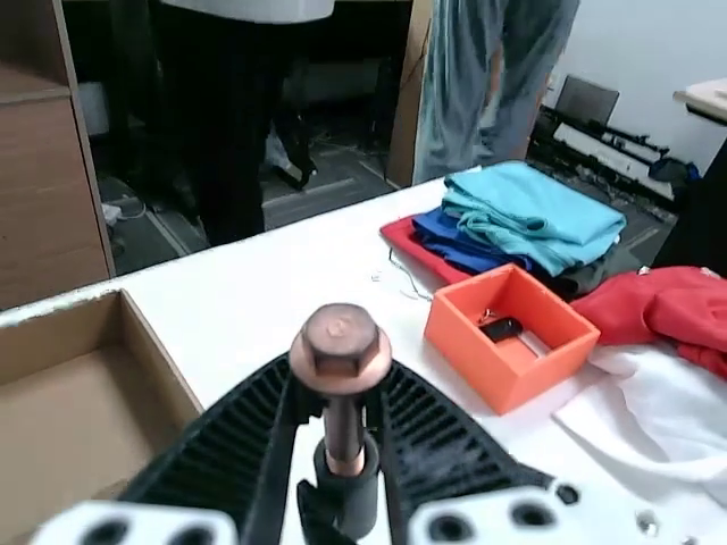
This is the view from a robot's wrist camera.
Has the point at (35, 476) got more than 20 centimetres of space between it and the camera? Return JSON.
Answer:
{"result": true}
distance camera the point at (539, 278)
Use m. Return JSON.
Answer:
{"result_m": 0.493}
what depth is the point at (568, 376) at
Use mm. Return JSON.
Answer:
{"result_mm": 446}
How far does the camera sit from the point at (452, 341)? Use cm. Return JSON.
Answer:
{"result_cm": 43.1}
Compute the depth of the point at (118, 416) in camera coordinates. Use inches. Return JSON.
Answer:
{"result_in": 14.3}
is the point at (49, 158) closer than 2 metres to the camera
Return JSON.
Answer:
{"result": true}
